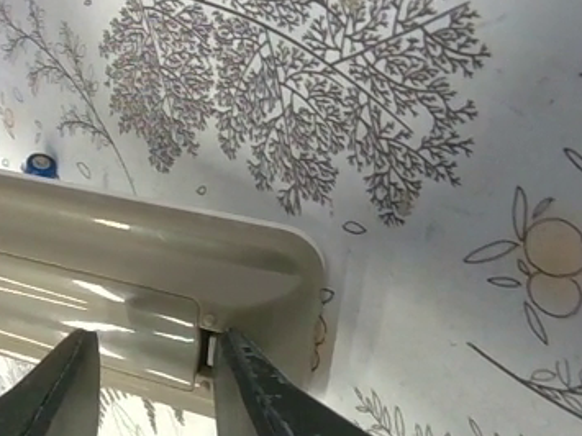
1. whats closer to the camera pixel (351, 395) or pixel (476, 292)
Pixel (476, 292).
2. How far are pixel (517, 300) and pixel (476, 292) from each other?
Roughly 0.8 cm.
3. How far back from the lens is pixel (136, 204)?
Roughly 15.7 cm.
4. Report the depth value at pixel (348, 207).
Roughly 15.1 cm.
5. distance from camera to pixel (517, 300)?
Roughly 12.8 cm.
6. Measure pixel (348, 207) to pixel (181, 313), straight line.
Roughly 4.2 cm.
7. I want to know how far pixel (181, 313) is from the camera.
Roughly 15.0 cm.
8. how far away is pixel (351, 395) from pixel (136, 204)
Roughly 6.4 cm.
